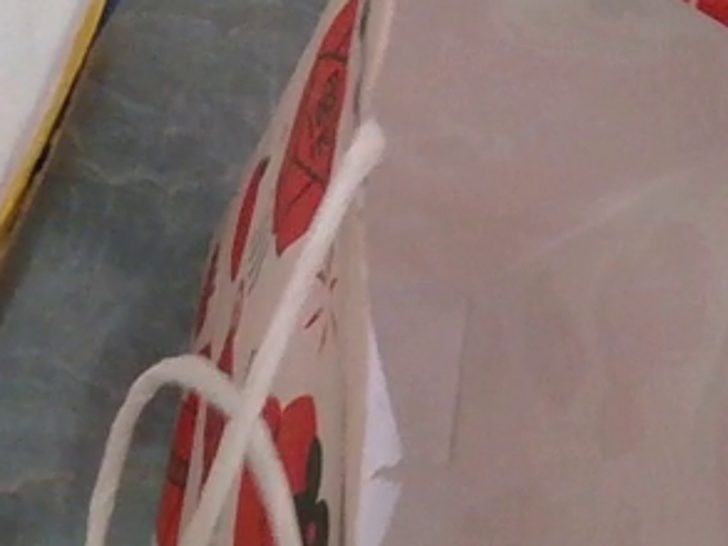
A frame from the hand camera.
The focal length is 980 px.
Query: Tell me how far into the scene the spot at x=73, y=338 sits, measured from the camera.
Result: 35.5 centimeters
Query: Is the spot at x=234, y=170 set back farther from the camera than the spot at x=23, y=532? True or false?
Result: true
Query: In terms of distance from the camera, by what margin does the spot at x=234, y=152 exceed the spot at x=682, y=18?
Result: 21.8 centimeters
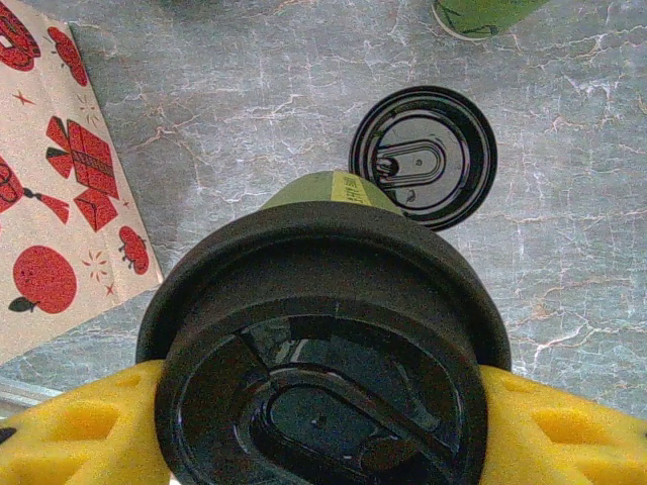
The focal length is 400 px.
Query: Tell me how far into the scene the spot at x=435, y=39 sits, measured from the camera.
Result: 27.3 centimeters
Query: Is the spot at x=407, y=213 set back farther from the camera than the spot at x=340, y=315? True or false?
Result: true
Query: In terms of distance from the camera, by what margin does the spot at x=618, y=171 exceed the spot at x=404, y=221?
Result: 19.2 centimeters
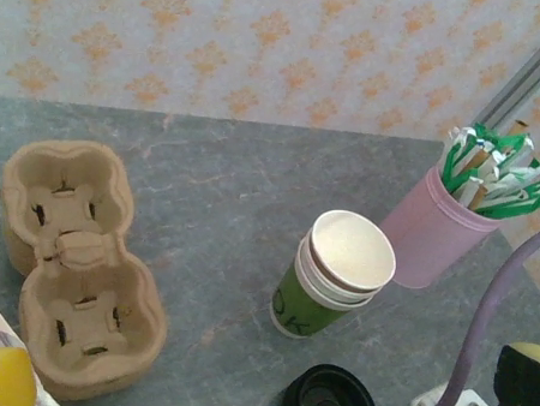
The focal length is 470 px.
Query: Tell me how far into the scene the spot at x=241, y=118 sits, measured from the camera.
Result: 73.8 centimeters
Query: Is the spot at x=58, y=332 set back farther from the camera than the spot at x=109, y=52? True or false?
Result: false
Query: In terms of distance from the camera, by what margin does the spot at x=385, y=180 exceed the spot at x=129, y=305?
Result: 38.2 centimeters
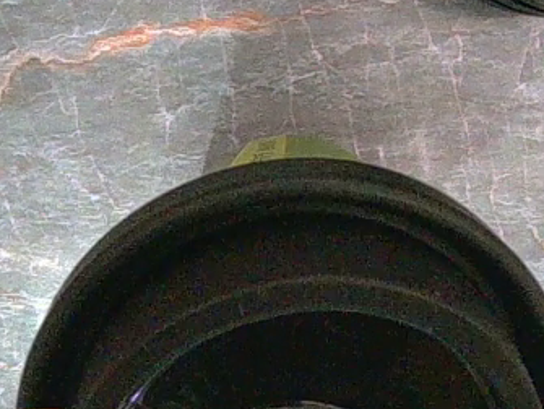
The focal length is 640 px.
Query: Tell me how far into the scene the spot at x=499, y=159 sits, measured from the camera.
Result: 20.1 centimeters
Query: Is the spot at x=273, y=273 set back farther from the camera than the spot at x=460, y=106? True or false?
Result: false
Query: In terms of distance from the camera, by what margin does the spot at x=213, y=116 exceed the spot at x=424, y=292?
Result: 11.9 centimeters
